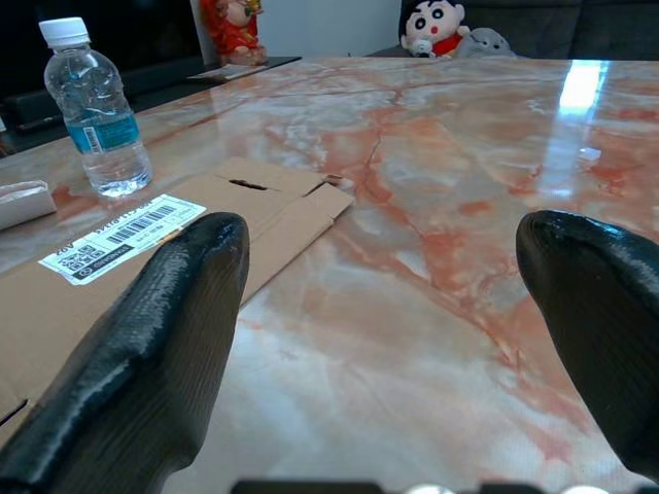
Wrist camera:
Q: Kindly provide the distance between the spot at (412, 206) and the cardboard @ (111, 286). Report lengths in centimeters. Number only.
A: 20
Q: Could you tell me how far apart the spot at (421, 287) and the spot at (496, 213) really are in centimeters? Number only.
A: 10
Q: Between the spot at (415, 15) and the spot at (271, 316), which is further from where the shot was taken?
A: spot at (415, 15)
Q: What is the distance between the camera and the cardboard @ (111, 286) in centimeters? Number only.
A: 24
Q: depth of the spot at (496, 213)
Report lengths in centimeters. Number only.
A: 29
